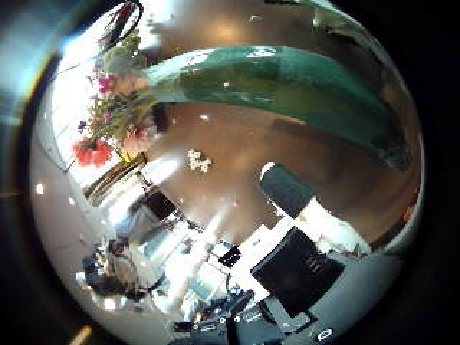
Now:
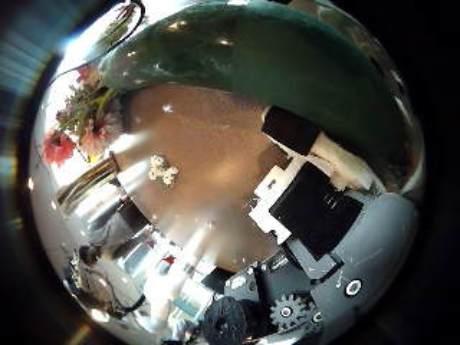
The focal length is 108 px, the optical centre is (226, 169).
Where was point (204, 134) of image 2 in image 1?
[237, 136]
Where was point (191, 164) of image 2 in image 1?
[225, 157]
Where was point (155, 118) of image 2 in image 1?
[191, 119]
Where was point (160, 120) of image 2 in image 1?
[197, 123]
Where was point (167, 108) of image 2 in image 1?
[204, 115]
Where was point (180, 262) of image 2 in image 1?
[202, 242]
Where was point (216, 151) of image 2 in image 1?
[245, 148]
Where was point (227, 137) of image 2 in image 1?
[254, 139]
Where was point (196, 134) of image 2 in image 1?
[230, 136]
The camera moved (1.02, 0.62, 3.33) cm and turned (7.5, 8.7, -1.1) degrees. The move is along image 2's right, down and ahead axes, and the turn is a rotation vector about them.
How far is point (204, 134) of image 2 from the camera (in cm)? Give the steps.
In image 1: (237, 136)
Lens distortion: small
Corrected for the turn = (237, 136) rotated by (-7.5, -8.7, 1.1) degrees = (221, 151)
Shift in x = 221 - 204 = 17 px
Pixels from centre = 221 - 226 = -5 px
Depth = (focal length × move right - pixels from centre × move ahead) / shift = (108 × 1.02 - (-5) × 3.33) / 17 = (110.16 - (-16.65)) / 17 = 126.81 / 17 = 7.5 cm
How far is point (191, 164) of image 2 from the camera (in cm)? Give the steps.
In image 1: (225, 157)
Lens distortion: small
Corrected for the turn = (225, 157) rotated by (-7.5, -8.7, 1.1) degrees = (209, 171)
Shift in x = 209 - 191 = 18 px
Pixels from centre = 209 - 226 = -17 px
Depth = (focal length × move right - pixels from centre × move ahead) / shift = (108 × 1.02 - (-17) × 3.33) / 18 = (110.16 - (-56.61)) / 18 = 166.77 / 18 = 9.3 cm
